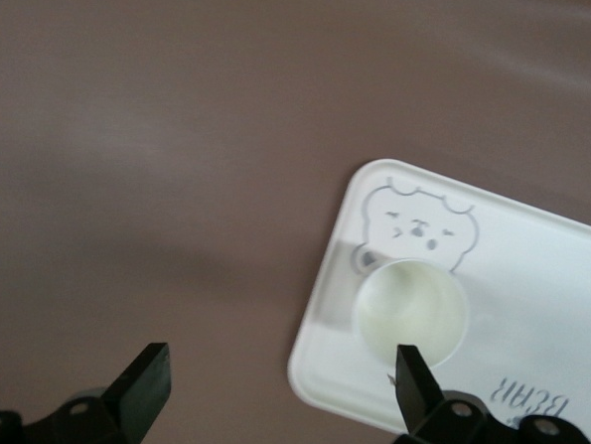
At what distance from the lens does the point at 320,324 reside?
0.336m

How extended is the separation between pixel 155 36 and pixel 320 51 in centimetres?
14.7

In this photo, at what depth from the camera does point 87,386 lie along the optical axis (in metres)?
0.351

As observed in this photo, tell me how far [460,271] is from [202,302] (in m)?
0.229

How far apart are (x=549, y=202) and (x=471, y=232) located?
0.075 meters

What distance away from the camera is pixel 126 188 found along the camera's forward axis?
346 millimetres

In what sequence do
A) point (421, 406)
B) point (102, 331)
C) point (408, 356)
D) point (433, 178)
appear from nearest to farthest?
point (421, 406), point (408, 356), point (433, 178), point (102, 331)

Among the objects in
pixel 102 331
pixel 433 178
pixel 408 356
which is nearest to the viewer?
pixel 408 356

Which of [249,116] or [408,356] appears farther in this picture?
[249,116]

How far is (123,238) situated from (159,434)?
179 millimetres

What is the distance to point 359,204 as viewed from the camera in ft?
1.093

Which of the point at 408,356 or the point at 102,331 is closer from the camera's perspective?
the point at 408,356

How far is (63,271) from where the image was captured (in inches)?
13.78

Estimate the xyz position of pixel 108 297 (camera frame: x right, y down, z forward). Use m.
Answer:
(-0.167, 0.068, 0.349)

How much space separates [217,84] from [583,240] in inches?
13.77

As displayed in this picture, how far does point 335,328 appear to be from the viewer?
336 millimetres

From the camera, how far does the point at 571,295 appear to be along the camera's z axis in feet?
1.076

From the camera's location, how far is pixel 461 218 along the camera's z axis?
33.0 cm

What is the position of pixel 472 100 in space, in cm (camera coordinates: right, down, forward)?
(15.5, -10.6, 33.0)

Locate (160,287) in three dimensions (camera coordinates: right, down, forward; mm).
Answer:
(-120, 58, 346)

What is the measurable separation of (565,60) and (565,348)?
25.3 centimetres

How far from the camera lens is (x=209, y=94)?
0.341 metres

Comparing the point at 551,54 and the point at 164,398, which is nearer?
the point at 164,398
